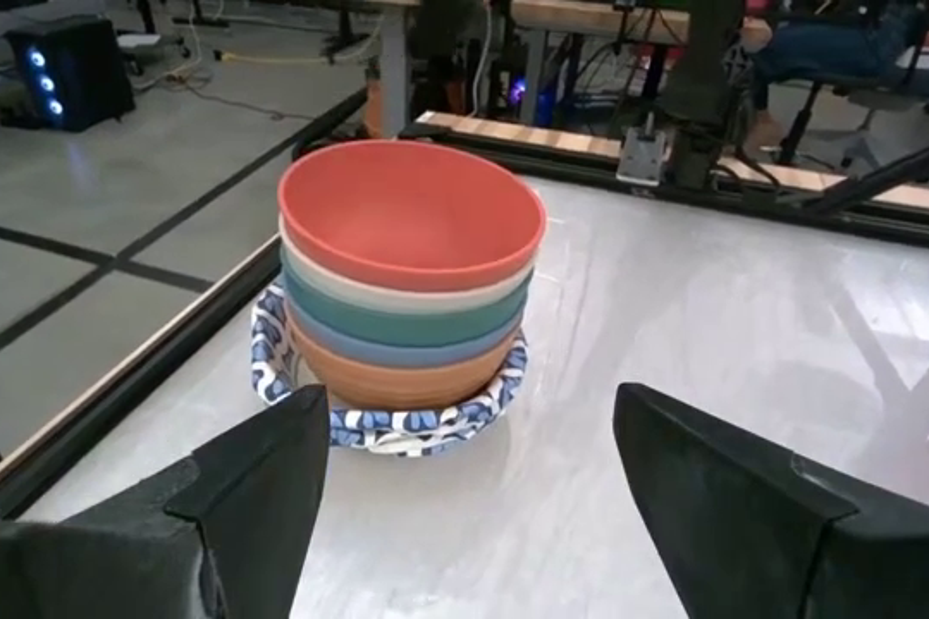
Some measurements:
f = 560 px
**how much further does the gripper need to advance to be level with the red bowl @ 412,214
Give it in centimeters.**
27.8 centimeters

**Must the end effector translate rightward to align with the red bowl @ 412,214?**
no

